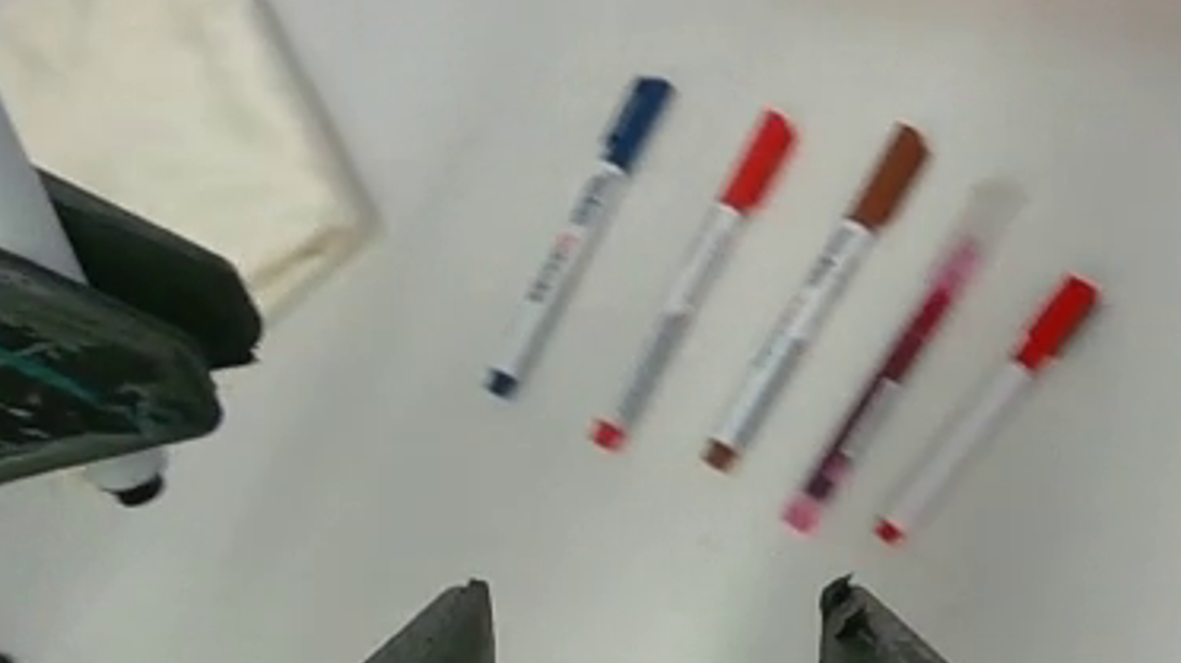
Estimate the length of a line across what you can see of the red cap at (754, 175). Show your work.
Real size ≈ 4.0 cm
Endpoints: (736, 210), (785, 117)
Size in the image = √((785 − 736)² + (210 − 117)²) = 105 px
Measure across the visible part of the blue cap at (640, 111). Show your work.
Real size ≈ 3.8 cm
Endpoints: (613, 164), (657, 80)
Size in the image = √((657 − 613)² + (164 − 80)²) = 95 px
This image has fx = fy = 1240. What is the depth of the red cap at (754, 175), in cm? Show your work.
Distance from the camera = focal length × real size ÷ size in the image = 1240 × 4.0 ÷ 105 = 47.2 cm
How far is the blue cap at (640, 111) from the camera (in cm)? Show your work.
Distance from the camera = focal length × real size ÷ size in the image = 1240 × 3.8 ÷ 95 = 49.6 cm
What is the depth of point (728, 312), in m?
0.445
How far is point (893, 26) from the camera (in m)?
0.466
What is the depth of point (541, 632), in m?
0.425
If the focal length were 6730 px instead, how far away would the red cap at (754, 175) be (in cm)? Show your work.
Distance from the camera = focal length × real size ÷ size in the image = 6730 × 4.0 ÷ 105 = 256.4 cm
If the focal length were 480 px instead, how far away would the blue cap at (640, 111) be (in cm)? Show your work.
Distance from the camera = focal length × real size ÷ size in the image = 480 × 3.8 ÷ 95 = 19.2 cm
